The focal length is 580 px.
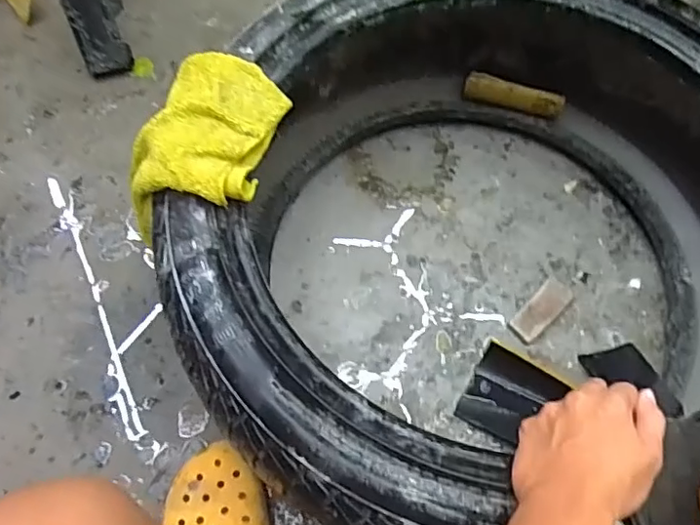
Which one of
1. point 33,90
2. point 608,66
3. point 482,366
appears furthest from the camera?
point 33,90

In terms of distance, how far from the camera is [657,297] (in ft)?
2.50

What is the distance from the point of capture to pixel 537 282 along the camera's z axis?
2.518 feet

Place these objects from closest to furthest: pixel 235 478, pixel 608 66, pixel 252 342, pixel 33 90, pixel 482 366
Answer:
pixel 252 342 → pixel 235 478 → pixel 482 366 → pixel 608 66 → pixel 33 90

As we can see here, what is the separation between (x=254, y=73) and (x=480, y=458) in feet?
1.35

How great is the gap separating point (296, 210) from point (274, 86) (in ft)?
0.79

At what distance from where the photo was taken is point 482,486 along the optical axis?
416mm

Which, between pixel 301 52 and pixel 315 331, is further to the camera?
pixel 315 331

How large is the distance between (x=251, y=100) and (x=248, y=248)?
0.15 metres

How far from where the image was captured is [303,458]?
427 mm

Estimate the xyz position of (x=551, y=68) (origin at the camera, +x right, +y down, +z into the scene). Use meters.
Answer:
(0.294, -0.282, 0.846)

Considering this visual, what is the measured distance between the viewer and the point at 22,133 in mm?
872

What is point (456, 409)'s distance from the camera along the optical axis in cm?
69.1

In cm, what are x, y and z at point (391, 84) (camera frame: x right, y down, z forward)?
(6.2, -26.8, 87.3)

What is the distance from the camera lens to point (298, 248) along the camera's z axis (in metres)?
0.78

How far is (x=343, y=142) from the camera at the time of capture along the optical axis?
82.8cm

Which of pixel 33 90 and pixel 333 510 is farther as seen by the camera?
pixel 33 90

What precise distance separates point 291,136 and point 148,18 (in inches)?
15.19

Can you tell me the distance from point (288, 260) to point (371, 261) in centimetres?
11.2

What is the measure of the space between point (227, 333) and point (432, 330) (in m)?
0.34

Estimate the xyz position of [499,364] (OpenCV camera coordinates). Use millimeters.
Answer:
(182, 124, 706)

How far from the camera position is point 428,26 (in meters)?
0.79

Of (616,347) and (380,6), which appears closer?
(380,6)
